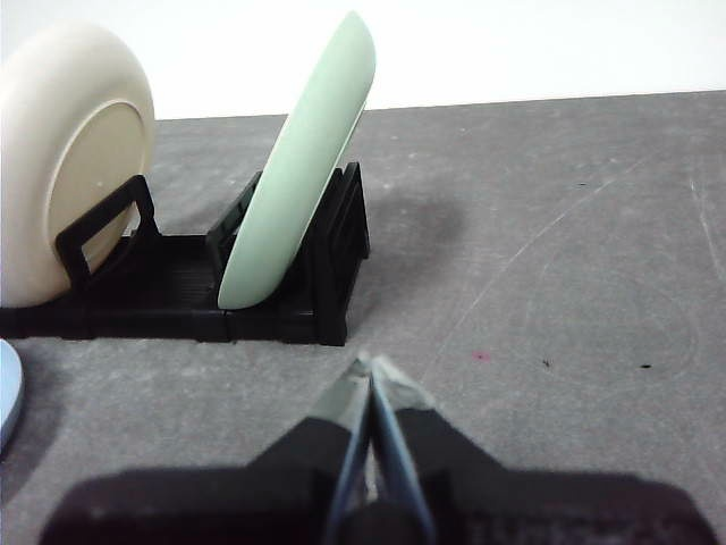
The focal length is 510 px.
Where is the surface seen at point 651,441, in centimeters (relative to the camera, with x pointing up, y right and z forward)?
(-8.1, 13.3, 24.5)

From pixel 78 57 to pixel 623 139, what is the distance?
511 millimetres

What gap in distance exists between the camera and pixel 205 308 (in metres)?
0.331

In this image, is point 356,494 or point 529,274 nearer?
point 356,494

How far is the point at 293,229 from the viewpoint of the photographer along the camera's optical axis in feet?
0.846

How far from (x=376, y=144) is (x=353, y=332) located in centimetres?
34.6

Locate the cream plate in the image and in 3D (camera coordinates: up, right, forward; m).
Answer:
(69, 172), at (0.059, -0.181, 0.308)

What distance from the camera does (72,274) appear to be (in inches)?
13.19

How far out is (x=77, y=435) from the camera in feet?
0.931

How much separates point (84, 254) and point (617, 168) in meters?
0.464

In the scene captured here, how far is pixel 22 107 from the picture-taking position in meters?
0.264

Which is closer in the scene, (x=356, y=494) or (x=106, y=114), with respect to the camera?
(x=356, y=494)

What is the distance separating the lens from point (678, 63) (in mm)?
649

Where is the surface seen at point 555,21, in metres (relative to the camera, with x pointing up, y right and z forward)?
(0.314, 0.230, 0.646)

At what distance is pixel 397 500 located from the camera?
0.090 meters

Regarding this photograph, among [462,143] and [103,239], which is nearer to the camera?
[103,239]

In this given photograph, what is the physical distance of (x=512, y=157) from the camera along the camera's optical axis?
0.546 m

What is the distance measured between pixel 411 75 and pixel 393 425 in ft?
2.251

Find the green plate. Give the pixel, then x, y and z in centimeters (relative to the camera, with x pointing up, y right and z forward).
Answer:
[302, 159], at (5.3, -3.3, 24.2)
